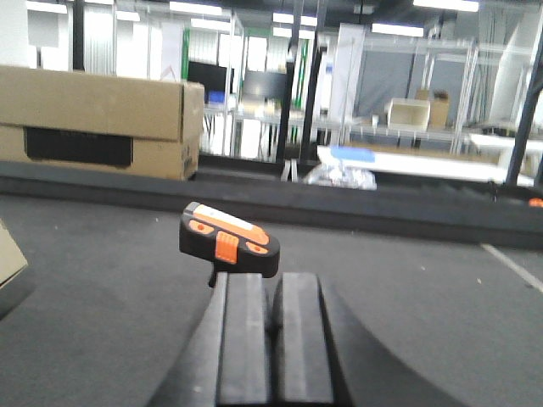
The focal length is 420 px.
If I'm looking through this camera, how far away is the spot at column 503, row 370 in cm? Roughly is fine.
52

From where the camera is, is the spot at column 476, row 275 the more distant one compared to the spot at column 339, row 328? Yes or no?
Yes.

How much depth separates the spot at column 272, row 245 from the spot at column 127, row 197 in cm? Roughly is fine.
56

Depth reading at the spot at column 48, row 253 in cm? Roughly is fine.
71

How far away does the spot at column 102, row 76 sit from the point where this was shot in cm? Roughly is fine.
93

